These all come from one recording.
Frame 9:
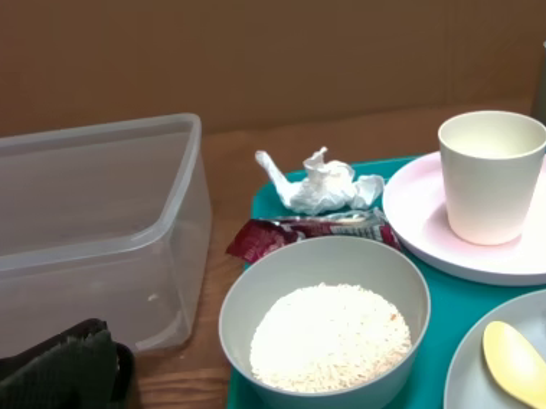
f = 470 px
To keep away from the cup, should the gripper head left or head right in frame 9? left
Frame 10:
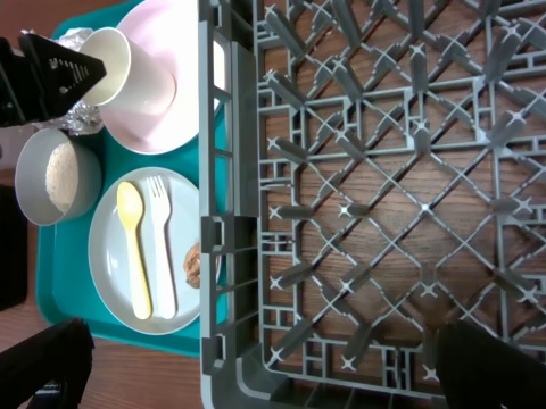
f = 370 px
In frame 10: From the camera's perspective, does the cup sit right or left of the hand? left
